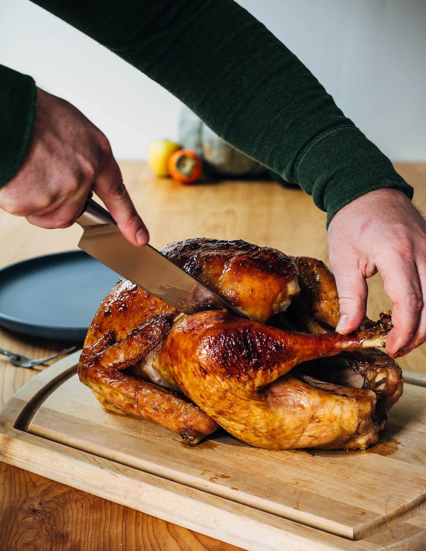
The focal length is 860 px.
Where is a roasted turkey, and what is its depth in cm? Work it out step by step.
Location: (243, 355)
Opposite edges: (89, 331), (400, 377)
Span in the image = √((400 − 89)² + (377 − 331)²) = 314 px
Physical span ≈ 30.6 cm
Depth = focal length × physical span / span in the image = 860 × 30.6 / 314 = 83.8 cm
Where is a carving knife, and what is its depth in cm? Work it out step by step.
Location: (144, 265)
Opposite edges: (77, 218), (240, 314)
Span in the image = √((240 − 77)² + (314 − 218)²) = 189 px
Physical span ≈ 17.8 cm
Depth = focal length × physical span / span in the image = 860 × 17.8 / 189 = 81.0 cm
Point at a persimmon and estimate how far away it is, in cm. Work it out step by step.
Location: (185, 165)
Opposite edges: (171, 155), (199, 177)
Span in the image = √((199 − 171)² + (177 − 155)²) = 36 px
Physical span ≈ 7.6 cm
Depth = focal length × physical span / span in the image = 860 × 7.6 / 36 = 181.6 cm
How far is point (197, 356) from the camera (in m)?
0.794
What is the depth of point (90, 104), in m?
2.227
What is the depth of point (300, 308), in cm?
89.9
